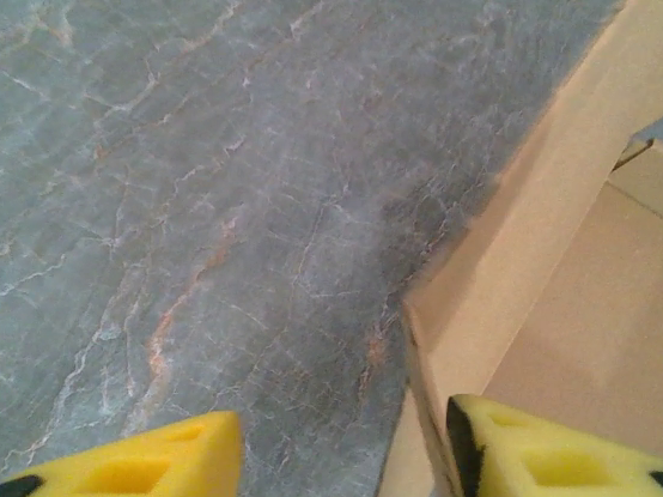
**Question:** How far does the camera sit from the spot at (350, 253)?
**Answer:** 26.8 cm.

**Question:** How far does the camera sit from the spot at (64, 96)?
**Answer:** 26.9 cm.

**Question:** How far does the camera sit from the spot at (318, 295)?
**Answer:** 25.9 cm.

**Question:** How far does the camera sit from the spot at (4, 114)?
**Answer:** 26.1 cm.

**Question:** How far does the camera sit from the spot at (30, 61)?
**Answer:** 27.2 cm.

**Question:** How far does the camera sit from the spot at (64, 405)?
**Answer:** 22.7 cm.

